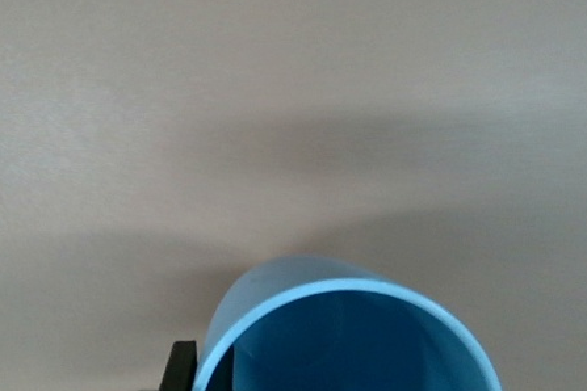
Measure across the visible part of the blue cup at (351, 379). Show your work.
Real span: about 7.7 cm
Edge pixels: (196, 379), (497, 379)
Apparent span = 497 - 196 = 301 px
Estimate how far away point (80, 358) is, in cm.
25.4
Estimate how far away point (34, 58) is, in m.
0.24
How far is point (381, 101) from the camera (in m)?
0.24
